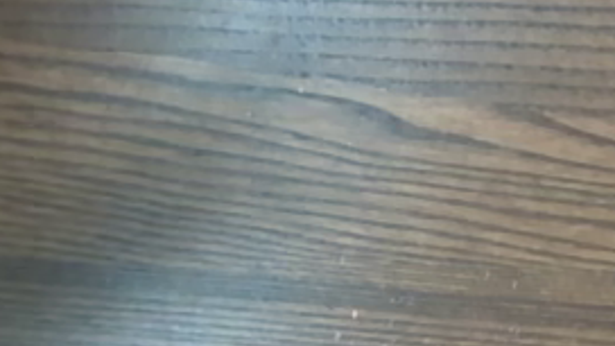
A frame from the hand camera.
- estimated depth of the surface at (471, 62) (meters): 0.267
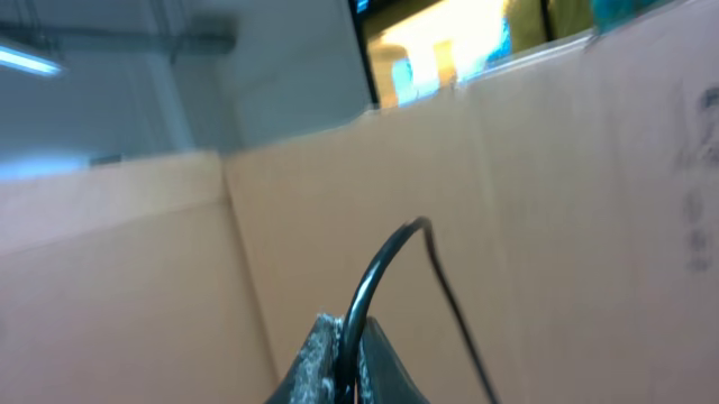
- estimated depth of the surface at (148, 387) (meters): 0.818
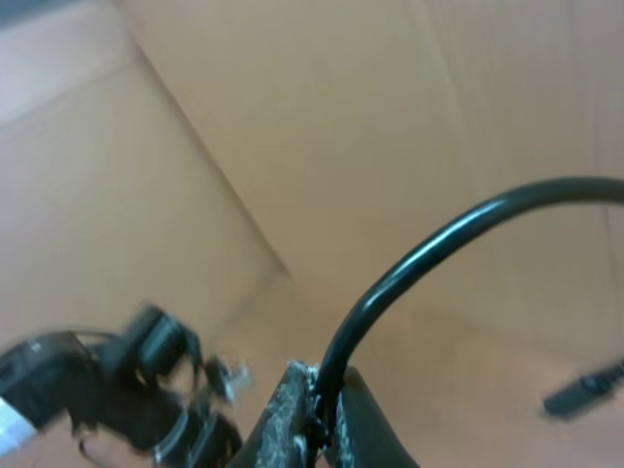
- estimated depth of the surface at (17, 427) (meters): 0.371
